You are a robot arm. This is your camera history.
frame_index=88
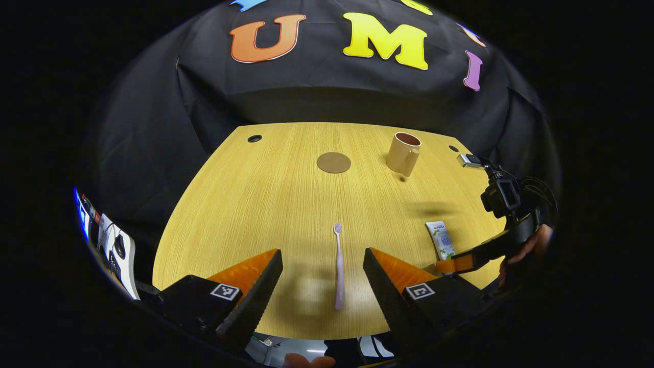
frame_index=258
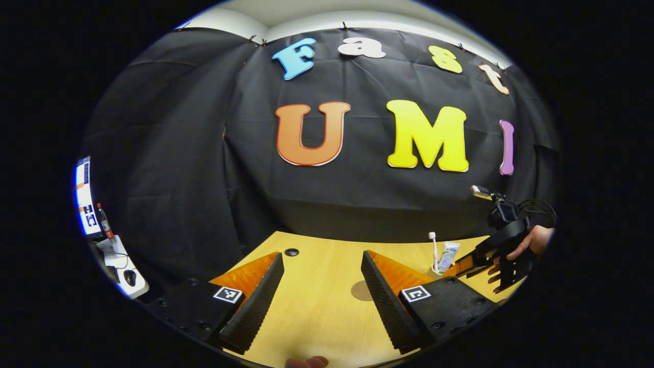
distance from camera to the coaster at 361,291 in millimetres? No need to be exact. About 319 mm
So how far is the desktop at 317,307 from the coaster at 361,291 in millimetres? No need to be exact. About 123 mm
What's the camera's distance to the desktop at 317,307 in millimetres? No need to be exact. About 265 mm
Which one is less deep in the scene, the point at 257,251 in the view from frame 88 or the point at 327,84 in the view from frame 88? The point at 257,251 in the view from frame 88
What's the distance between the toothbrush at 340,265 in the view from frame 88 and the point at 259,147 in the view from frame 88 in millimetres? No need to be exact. About 429 mm
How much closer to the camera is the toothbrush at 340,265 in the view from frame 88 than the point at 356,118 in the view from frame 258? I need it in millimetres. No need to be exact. 313 mm
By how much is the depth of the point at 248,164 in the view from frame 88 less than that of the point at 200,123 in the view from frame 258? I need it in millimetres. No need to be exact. 174 mm
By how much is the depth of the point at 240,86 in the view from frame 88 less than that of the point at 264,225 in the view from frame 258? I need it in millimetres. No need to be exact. 264 mm
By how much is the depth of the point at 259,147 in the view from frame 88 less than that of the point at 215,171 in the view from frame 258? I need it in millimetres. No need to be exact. 211 mm
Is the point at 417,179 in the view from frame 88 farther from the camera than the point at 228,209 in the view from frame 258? No
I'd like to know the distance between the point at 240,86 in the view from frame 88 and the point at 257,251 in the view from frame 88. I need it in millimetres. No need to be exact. About 628 mm
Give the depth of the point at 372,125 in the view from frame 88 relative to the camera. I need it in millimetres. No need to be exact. About 582 mm
